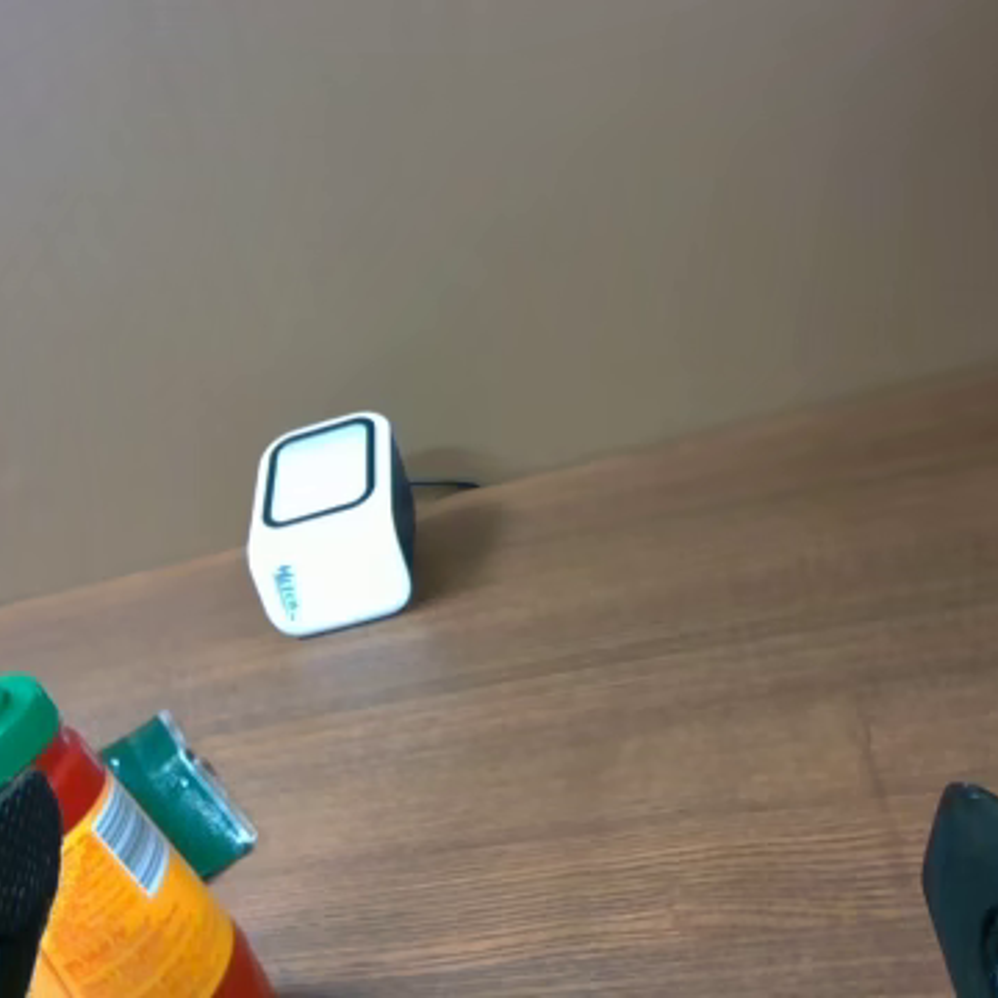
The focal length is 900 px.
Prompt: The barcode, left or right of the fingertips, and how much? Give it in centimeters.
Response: 10.3 centimeters to the left.

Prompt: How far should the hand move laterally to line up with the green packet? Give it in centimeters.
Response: 16.2 centimeters to the left.

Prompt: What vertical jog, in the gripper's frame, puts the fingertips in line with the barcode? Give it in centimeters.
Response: 11.9 centimeters down.

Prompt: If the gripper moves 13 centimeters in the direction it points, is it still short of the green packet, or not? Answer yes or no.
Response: Yes.

